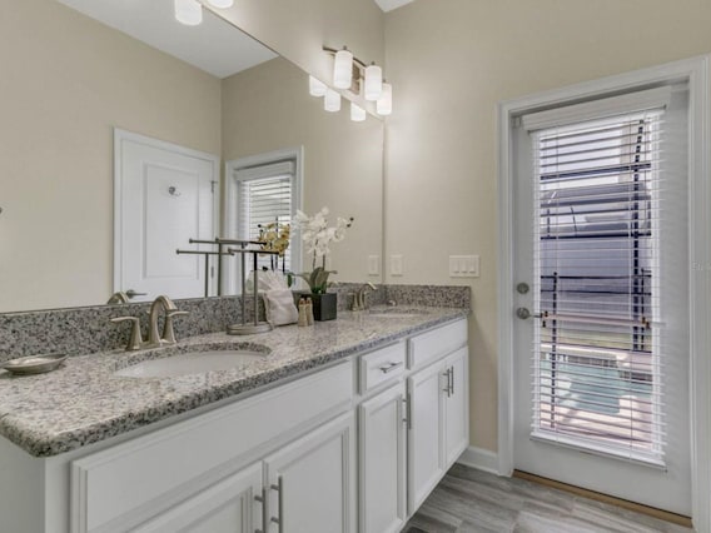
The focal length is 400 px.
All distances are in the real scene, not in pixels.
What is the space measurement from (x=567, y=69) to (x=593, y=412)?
172cm

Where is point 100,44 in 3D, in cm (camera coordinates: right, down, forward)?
(-75, -65, 113)

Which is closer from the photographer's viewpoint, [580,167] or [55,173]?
[55,173]

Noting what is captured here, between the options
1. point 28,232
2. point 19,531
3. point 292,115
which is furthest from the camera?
point 292,115

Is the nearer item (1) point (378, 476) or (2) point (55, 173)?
(2) point (55, 173)

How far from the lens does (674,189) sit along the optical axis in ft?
6.12

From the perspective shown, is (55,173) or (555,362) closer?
(55,173)

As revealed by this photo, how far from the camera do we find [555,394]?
2128 millimetres

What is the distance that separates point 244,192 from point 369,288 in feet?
3.53

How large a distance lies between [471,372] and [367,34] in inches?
83.8

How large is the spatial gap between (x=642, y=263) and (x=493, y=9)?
5.13 ft

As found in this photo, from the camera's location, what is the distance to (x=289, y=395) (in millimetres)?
1029

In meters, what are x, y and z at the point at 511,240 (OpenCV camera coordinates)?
(0.83, -0.14, 2.18)

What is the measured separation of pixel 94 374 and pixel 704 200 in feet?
7.53

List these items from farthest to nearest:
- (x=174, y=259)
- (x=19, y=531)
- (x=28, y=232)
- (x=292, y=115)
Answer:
(x=292, y=115), (x=174, y=259), (x=28, y=232), (x=19, y=531)

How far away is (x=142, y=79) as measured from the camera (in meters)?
1.25

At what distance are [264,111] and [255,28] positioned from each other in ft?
1.15

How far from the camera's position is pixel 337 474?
1211 millimetres

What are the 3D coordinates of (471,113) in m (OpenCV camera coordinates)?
(0.65, -0.87, 2.30)

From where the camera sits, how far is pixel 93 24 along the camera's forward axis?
3.66ft

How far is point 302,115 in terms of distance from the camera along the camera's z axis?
6.51 ft

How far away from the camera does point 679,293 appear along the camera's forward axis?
1861 millimetres

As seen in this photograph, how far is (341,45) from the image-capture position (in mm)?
2260
